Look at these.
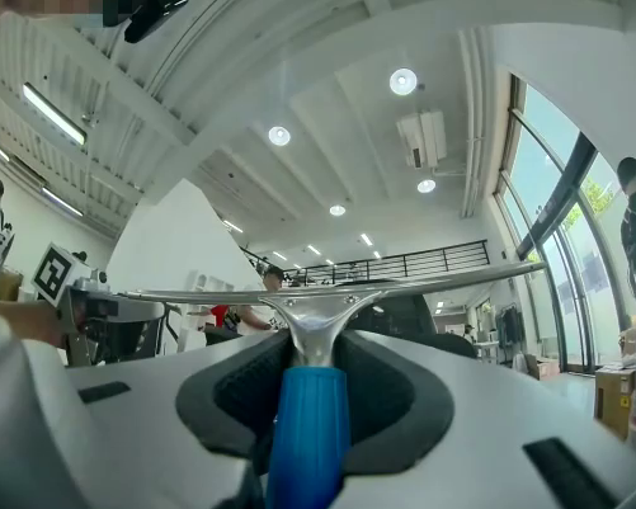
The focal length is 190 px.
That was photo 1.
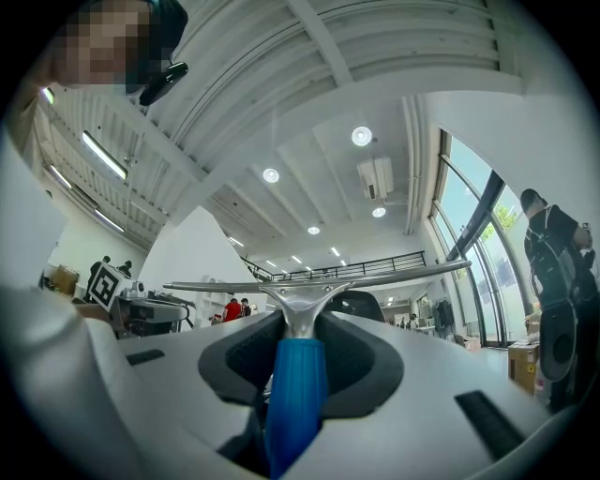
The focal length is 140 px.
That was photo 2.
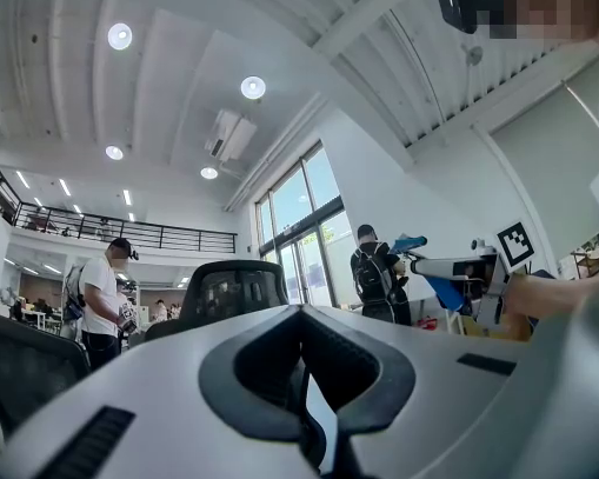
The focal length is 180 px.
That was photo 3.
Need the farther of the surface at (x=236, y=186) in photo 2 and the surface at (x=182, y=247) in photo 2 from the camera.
The surface at (x=236, y=186) in photo 2
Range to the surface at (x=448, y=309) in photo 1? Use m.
5.44 m
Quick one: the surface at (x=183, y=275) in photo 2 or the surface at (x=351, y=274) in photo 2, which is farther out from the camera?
The surface at (x=351, y=274) in photo 2
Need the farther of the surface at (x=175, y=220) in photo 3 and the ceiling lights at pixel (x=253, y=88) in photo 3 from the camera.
The surface at (x=175, y=220) in photo 3
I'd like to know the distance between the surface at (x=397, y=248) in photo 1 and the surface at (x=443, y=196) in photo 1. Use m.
2.20 m
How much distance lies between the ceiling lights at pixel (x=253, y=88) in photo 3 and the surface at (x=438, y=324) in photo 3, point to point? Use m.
4.72 m
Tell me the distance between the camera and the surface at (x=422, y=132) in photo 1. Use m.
3.41 m
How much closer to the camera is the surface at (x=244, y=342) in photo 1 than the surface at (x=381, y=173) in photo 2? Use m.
3.66 m
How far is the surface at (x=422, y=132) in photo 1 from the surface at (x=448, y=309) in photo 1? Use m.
5.26 m
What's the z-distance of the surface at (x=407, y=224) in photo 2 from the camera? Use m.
4.75 m
